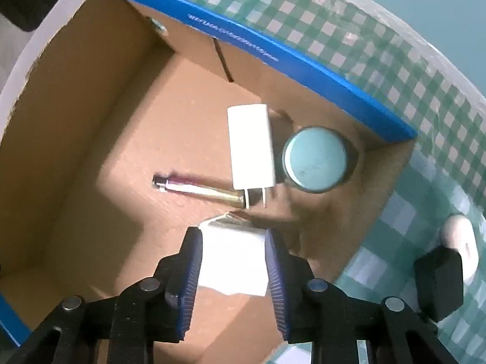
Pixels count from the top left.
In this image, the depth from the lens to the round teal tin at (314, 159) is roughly 15.7 centimetres.
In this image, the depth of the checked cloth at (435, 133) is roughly 51.0 centimetres.
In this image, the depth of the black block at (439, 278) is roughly 16.3 centimetres.
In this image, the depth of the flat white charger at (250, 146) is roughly 17.6 centimetres.
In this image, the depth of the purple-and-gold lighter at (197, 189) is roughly 22.0 centimetres.
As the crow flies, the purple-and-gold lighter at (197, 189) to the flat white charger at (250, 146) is 6.8 centimetres.
